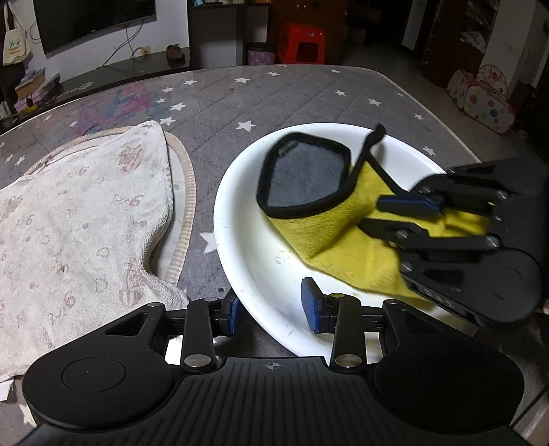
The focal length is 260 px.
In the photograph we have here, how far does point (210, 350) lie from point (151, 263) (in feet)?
0.448

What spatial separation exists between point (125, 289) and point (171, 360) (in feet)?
0.218

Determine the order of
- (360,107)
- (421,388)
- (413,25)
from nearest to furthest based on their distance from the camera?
(421,388)
(360,107)
(413,25)

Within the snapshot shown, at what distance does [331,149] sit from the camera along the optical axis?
0.209 meters

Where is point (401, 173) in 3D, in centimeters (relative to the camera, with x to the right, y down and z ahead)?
(12.3, -4.9, 22.0)

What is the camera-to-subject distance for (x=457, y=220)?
148mm

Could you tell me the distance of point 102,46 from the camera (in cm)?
134.1

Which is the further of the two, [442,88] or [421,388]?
[442,88]

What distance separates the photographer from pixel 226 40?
162.4 centimetres

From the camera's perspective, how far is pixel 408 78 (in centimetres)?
246.1

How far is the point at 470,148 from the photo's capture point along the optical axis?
167.8 centimetres

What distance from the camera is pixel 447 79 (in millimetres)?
2453

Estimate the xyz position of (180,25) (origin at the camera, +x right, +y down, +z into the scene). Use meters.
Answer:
(-0.721, -1.575, 1.470)

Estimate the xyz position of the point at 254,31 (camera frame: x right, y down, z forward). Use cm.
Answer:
(-14.2, -155.3, 163.3)

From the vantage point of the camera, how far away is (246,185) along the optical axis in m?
0.184

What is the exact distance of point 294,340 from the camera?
0.113m

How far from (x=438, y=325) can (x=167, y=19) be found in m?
2.275

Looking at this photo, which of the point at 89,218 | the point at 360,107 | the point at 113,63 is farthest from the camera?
the point at 113,63

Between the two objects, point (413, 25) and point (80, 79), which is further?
point (413, 25)

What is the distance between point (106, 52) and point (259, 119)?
7.083ft

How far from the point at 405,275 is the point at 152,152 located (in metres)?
0.265

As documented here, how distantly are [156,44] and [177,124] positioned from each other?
78.52 inches

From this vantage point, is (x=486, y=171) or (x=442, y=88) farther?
(x=442, y=88)
